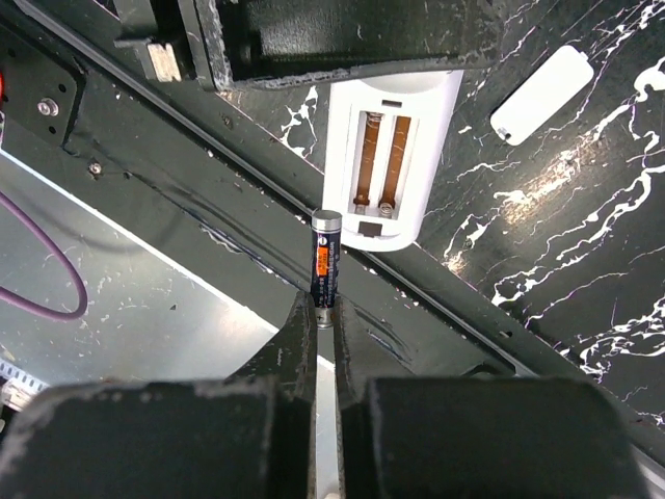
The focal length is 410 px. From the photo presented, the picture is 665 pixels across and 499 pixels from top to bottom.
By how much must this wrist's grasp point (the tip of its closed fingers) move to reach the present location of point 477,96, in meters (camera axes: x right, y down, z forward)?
(0.093, -0.122, 0.113)

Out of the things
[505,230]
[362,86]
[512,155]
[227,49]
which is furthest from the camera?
[505,230]

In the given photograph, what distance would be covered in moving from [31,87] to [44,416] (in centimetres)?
37.4

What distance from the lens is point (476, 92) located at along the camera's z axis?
0.261 metres

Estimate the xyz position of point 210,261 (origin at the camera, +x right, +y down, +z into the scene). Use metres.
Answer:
(-0.117, 0.007, 0.377)

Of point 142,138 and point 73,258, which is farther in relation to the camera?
point 73,258

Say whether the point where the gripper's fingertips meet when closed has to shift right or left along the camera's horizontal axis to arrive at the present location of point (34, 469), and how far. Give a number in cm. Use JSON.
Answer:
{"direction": "left", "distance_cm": 2.1}

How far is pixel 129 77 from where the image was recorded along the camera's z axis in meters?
0.304

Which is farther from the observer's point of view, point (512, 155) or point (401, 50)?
point (512, 155)

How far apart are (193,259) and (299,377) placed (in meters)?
0.327

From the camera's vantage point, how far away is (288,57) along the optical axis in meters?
0.122

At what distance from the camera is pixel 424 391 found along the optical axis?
0.034 m

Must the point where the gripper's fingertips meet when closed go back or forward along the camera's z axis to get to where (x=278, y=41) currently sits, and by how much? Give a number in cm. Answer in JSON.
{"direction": "back", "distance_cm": 3.0}

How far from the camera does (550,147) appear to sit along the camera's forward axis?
27.0 cm

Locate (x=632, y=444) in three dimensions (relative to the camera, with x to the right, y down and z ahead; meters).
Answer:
(0.022, 0.014, 0.030)

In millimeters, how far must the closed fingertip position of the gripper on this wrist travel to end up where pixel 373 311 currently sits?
232

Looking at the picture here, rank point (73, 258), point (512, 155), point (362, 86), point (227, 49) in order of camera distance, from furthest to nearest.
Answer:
1. point (73, 258)
2. point (512, 155)
3. point (362, 86)
4. point (227, 49)

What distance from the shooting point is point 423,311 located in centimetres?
36.5

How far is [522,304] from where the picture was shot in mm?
342

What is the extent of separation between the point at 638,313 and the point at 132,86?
438 mm

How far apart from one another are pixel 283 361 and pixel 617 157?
0.917 ft

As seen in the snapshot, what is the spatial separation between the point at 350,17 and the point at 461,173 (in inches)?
7.78

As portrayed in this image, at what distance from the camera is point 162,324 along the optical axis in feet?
1.442

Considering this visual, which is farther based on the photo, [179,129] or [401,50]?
[179,129]

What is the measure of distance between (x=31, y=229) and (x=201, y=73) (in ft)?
1.209

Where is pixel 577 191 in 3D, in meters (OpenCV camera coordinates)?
(0.169, -0.044, 0.283)

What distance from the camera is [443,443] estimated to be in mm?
31
